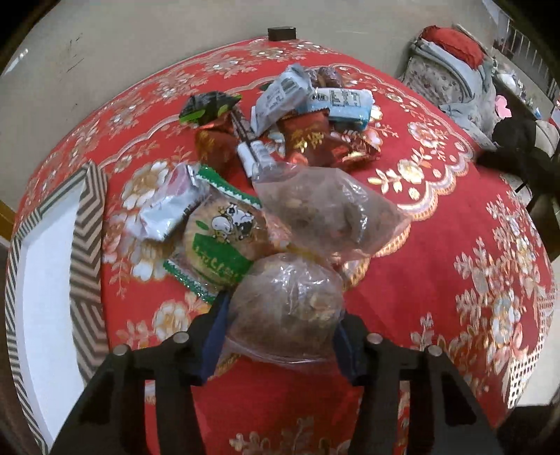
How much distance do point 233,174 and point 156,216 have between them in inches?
2.78

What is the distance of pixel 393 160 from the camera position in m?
0.172

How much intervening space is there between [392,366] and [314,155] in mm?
135

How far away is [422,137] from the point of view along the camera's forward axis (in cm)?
18.8

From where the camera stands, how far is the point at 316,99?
168 millimetres

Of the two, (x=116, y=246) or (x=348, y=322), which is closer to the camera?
(x=348, y=322)

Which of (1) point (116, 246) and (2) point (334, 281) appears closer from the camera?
(2) point (334, 281)

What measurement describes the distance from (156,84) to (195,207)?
0.382m

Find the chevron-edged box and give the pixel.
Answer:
(87, 245)

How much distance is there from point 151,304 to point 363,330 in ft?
0.444

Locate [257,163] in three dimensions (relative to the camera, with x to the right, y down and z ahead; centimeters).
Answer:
(-1.5, -6.2, 16.2)

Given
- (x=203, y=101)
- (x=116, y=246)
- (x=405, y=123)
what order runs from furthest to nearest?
(x=405, y=123) → (x=203, y=101) → (x=116, y=246)

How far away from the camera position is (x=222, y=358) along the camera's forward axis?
11.5 cm

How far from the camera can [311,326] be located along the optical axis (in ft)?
0.288

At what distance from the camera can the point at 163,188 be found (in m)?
0.142

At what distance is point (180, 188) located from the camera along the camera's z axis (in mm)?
134

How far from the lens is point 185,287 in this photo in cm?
13.4

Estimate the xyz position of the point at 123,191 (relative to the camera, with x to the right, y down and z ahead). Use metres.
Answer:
(-0.157, -0.051, 0.175)
